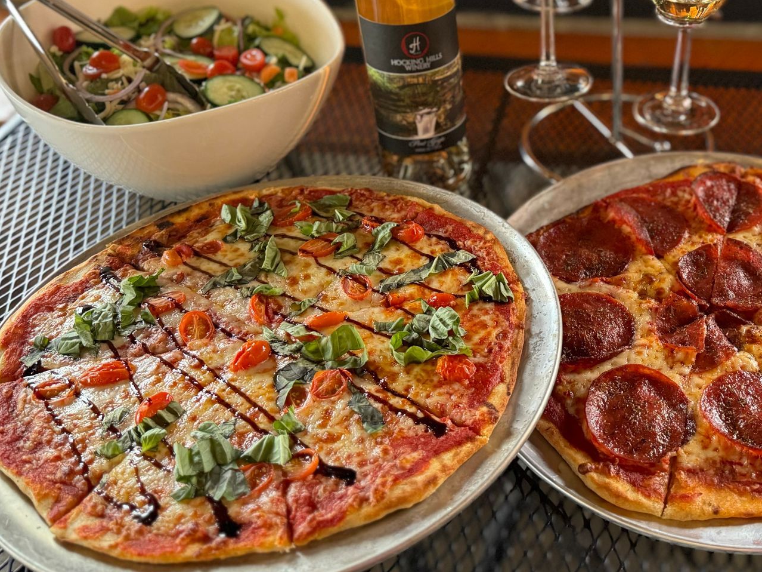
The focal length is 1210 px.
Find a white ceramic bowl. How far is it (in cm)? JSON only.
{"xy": [193, 134], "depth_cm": 86.0}
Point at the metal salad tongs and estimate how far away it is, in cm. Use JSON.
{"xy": [97, 31], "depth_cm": 93.6}
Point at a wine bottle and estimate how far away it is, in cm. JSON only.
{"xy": [407, 23], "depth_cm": 87.6}
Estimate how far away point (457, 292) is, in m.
0.79
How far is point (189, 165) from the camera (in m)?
0.88
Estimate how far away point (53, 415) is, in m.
0.72
